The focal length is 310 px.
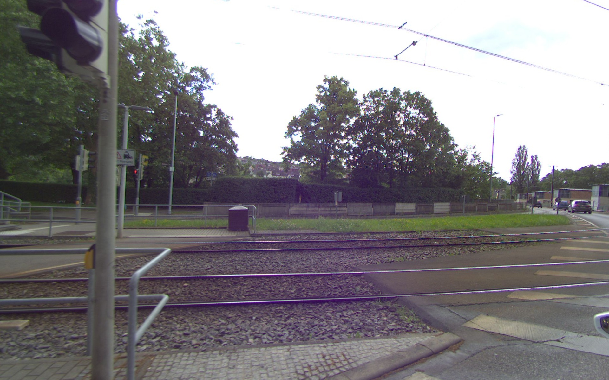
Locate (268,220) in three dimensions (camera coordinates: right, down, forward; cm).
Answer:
(-154, 110, 1247)

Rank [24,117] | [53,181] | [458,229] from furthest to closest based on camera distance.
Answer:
[53,181] > [24,117] > [458,229]

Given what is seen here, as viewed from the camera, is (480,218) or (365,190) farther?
(365,190)

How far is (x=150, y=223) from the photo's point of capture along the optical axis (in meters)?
12.5

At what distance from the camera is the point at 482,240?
10096 millimetres

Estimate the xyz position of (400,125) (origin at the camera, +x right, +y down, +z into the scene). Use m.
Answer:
(7.99, -5.49, 26.64)

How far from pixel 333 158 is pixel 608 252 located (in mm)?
21063

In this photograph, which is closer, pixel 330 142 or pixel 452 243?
pixel 452 243

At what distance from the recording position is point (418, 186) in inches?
1093

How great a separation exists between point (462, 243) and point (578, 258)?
2.86 meters

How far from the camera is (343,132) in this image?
2555 cm

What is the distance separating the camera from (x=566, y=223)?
624 inches

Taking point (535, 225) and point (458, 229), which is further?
point (535, 225)

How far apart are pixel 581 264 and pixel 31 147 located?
41851 millimetres

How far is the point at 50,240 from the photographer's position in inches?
331

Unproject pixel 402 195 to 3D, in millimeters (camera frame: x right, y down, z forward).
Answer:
(8352, 244, 27110)

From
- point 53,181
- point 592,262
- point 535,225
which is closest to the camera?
point 592,262

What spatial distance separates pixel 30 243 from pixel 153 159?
1618cm

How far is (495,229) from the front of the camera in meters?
13.1

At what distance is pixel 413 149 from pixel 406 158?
1940 mm

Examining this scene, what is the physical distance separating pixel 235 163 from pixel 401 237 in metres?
20.4

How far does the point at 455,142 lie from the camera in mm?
31347

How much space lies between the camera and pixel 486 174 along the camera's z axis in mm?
34700
